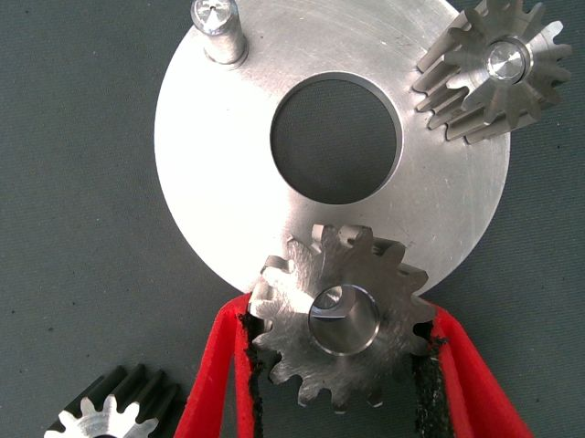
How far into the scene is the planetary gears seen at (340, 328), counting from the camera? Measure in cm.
approximately 8.2 centimeters

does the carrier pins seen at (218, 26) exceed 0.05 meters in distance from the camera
yes

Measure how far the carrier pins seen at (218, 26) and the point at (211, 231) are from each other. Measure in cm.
approximately 6.8 centimeters

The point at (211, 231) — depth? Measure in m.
approximately 0.133 meters

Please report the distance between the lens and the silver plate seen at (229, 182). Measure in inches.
approximately 5.2 inches

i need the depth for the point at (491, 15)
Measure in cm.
approximately 10.6 centimeters

